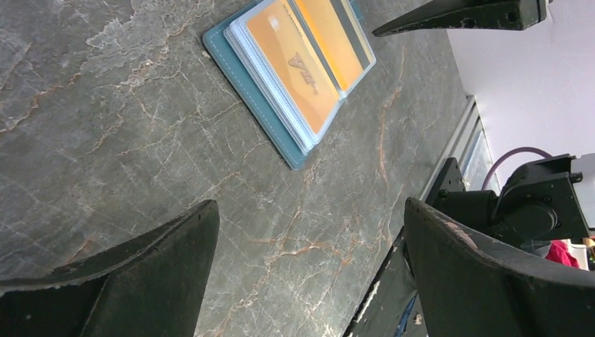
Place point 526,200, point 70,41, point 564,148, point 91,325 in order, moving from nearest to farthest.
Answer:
1. point 91,325
2. point 70,41
3. point 526,200
4. point 564,148

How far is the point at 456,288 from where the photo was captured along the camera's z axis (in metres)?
0.093

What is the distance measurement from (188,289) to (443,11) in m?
0.263

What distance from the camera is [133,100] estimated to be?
0.163 m

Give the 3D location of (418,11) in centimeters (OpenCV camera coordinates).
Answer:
(10.3, -13.3, 27.6)

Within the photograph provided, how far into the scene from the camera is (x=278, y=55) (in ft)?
0.709

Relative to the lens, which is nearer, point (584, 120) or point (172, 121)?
point (172, 121)

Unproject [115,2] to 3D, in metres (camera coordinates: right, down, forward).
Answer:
(-0.087, -0.079, 0.162)

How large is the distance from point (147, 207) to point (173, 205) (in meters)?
0.013

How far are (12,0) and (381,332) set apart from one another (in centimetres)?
32.6

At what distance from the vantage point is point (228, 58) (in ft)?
0.646

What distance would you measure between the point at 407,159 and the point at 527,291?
320 millimetres

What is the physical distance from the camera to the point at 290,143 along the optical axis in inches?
9.03

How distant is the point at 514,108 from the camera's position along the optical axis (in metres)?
0.574

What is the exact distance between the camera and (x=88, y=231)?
0.145m

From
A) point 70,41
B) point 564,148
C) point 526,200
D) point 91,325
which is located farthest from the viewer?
point 564,148

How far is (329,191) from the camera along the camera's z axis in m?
0.264

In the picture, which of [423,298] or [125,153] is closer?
[423,298]

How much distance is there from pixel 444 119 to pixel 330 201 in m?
0.298

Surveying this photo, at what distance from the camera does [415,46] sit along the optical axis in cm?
42.5

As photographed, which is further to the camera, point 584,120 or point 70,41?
point 584,120

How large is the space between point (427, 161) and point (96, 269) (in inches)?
15.50

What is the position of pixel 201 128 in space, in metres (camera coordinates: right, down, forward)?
(-0.053, -0.022, 0.188)
